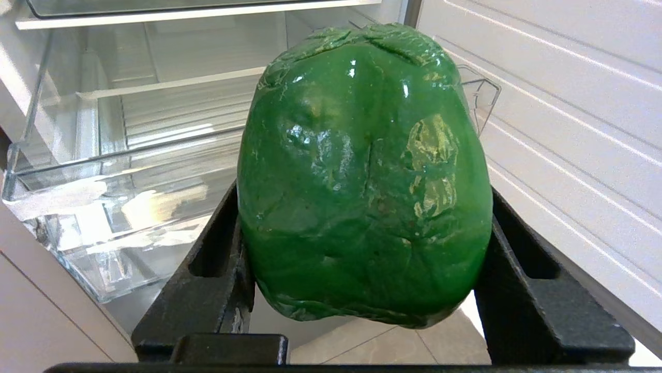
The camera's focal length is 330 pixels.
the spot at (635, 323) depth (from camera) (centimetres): 34.4
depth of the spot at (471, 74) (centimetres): 44.9
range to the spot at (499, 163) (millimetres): 445
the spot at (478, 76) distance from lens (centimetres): 44.0
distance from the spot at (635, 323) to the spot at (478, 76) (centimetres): 32.6
